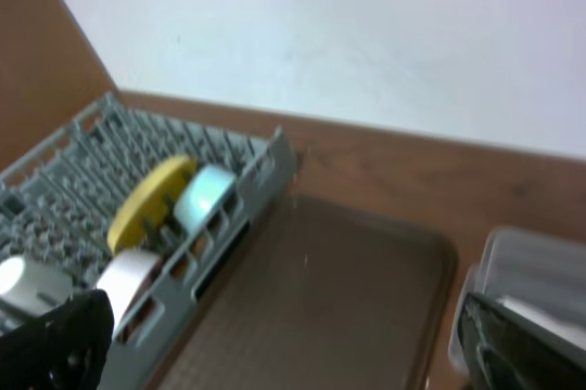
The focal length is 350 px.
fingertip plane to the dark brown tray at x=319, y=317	28 cm
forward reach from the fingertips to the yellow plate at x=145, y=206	35 cm
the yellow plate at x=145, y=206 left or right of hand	left
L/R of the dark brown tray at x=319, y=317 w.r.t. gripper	right
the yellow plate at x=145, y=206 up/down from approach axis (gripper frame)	down: 14 cm
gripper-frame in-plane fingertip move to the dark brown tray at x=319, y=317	right: 5 cm / down: 27 cm
